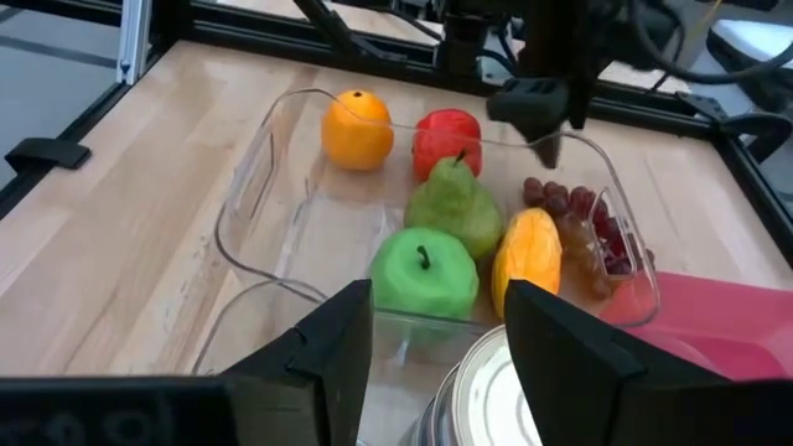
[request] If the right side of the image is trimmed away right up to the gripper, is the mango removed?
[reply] Yes.
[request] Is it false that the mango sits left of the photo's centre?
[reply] Yes.
